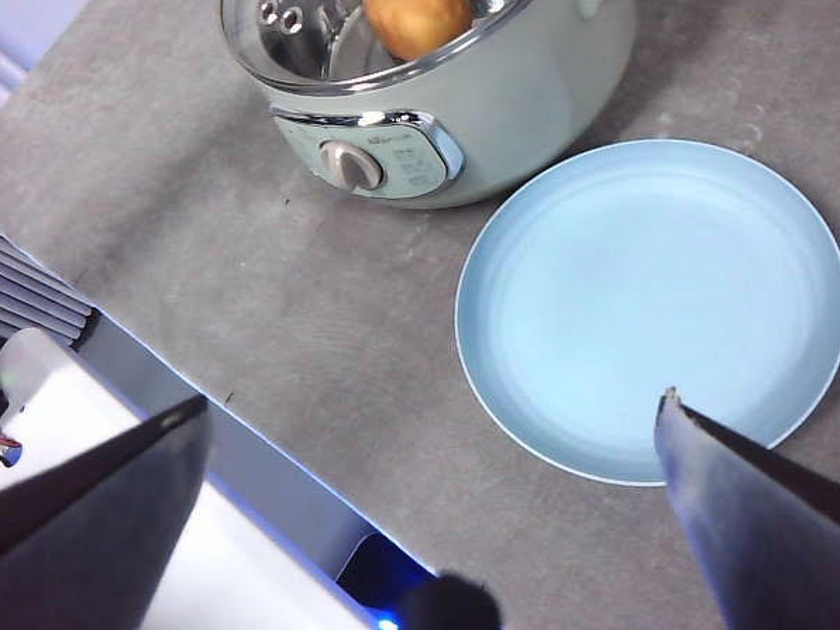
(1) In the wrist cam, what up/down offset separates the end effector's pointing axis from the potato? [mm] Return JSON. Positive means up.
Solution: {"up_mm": 95}
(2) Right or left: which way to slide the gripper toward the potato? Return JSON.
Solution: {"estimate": "left"}
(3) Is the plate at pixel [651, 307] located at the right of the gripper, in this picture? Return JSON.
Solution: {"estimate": true}
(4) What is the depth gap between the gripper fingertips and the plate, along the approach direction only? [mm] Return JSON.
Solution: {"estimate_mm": 213}
